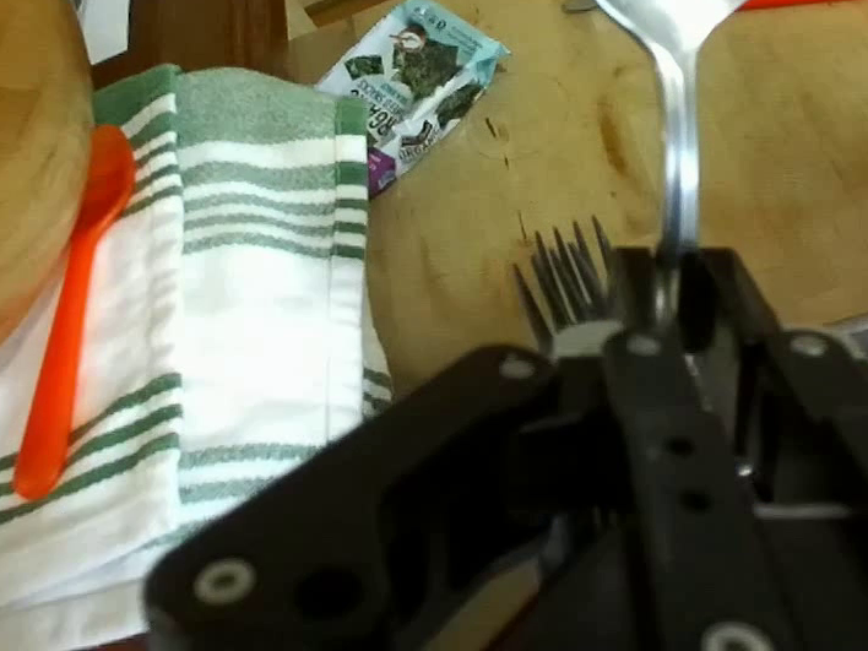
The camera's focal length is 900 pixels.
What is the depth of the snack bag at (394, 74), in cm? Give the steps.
Actual span ~ 8.7 cm
Endpoints: (360, 39), (449, 132)
Span in pixels = sqrt((449 - 360)**2 + (132 - 39)**2) = 129 px
Depth = focal length * actual span / span in pixels = 900 * 8.7 / 129 = 60.7 cm
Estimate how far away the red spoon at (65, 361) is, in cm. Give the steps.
Actual span ~ 15.5 cm
Endpoints: (34, 499), (119, 128)
Span in pixels = sqrt((119 - 34)**2 + (499 - 128)**2) = 381 px
Depth = focal length * actual span / span in pixels = 900 * 15.5 / 381 = 36.6 cm
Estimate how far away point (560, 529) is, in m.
0.13
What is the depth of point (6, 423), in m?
0.35
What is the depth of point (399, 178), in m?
0.57
